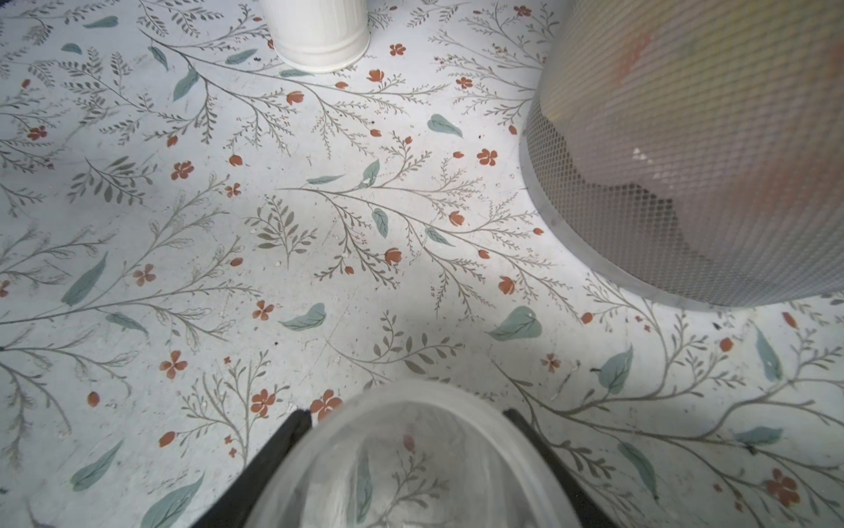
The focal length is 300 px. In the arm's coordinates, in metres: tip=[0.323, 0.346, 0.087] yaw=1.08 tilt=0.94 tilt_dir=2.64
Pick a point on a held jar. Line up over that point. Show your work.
Held jar: pixel (411, 465)
Going straight down, the gripper lands at: (408, 426)
Error right in the picture ~ 0.002 m
Error up in the picture ~ -0.017 m
Picture right, in the arm's axes = (cos(yaw), sin(yaw)) = (cos(1.08), sin(1.08)) = (0.471, 0.882)
Picture up, in the arm's axes = (-sin(yaw), cos(yaw)) = (-0.882, 0.471)
Move = error right * picture right + error up * picture up = 0.002 * (0.471, 0.882) + (-0.017) * (-0.882, 0.471) = (0.016, -0.006) m
Goal = tip + move = (0.323, 0.346) + (0.016, -0.006) = (0.339, 0.340) m
Distance to move = sqrt(0.016**2 + (-0.006)**2) = 0.017 m
Already lined up (within 0.02 m)? 0.017 < 0.02, so yes
